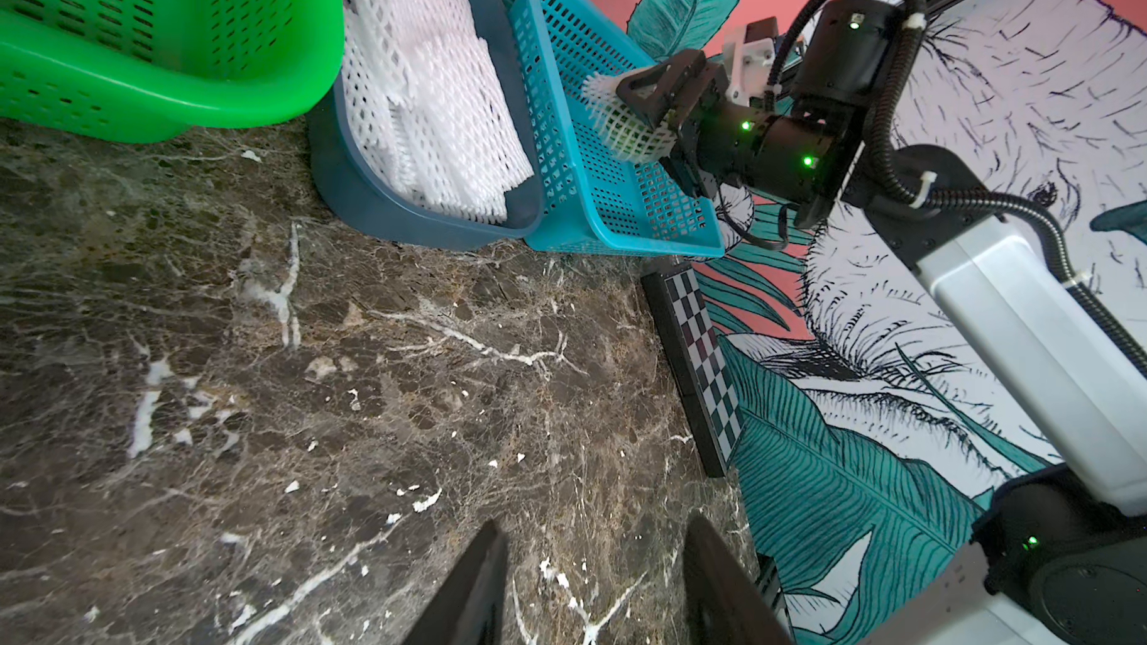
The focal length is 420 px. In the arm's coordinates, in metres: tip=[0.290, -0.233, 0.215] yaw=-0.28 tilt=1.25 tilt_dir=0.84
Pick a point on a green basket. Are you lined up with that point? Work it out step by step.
Green basket: pixel (161, 34)
Going straight down, the gripper lands at: (255, 561)
Offset right in the picture ≈ -0.128 m
Offset up in the picture ≈ 0.218 m
Picture right, in the arm's axes = (cos(yaw), sin(yaw)) = (cos(-0.28), sin(-0.28)) = (0.961, -0.276)
Picture up, in the arm's axes = (-sin(yaw), cos(yaw)) = (0.276, 0.961)
Move = offset right × picture right + offset up × picture up = -0.128 × (0.961, -0.276) + 0.218 × (0.276, 0.961) = (-0.063, 0.245) m
Goal = tip + move = (0.290, -0.233) + (-0.063, 0.245) = (0.227, 0.012) m
Distance to move = √((-0.063)² + 0.245²) = 0.253 m
Lined up (within 0.02 m)? 0.253 ≥ 0.02, so no
